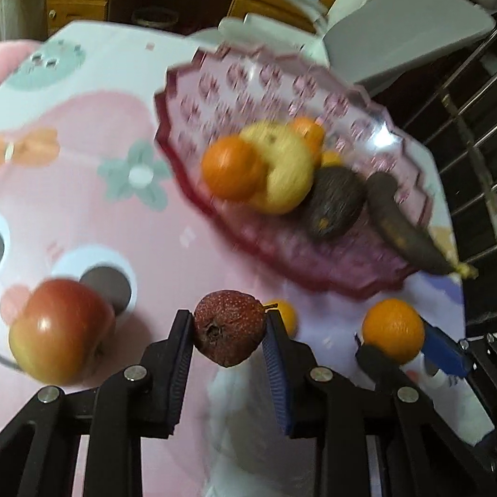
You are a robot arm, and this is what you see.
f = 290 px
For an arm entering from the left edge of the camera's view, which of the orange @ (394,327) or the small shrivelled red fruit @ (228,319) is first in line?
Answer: the small shrivelled red fruit
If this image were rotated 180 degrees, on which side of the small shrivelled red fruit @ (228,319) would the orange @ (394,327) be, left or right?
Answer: left
